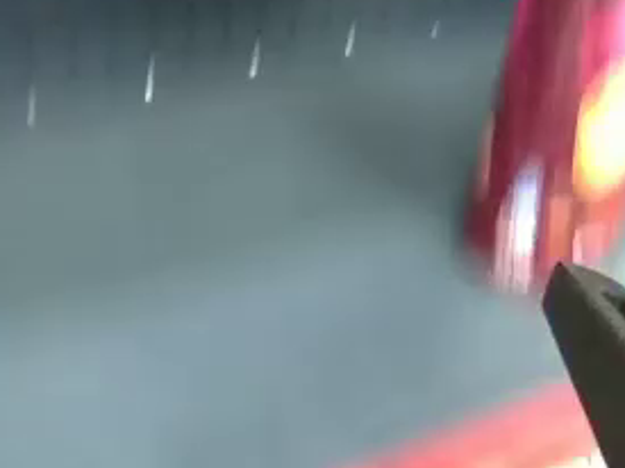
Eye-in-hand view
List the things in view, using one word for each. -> surface, marks, object, gripper
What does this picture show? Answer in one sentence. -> A blurry close-up of a grey surface with a row of small light marks along the top, a shiny red object at the upper right, a dark gripper part at the right edge and something red at the bottom right.
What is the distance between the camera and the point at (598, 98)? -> approximately 28.4 cm
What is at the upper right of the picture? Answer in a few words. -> A blurry, shiny red object
